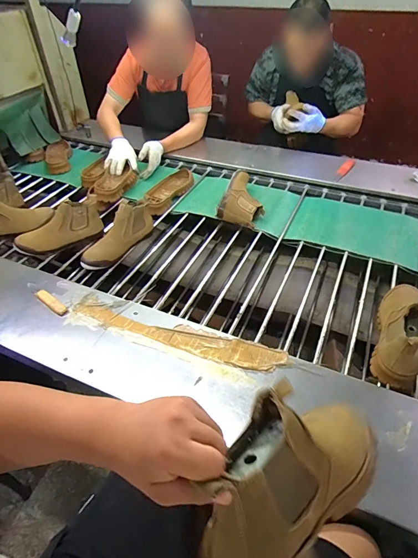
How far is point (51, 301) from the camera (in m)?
0.874
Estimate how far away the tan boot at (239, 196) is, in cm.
120.7
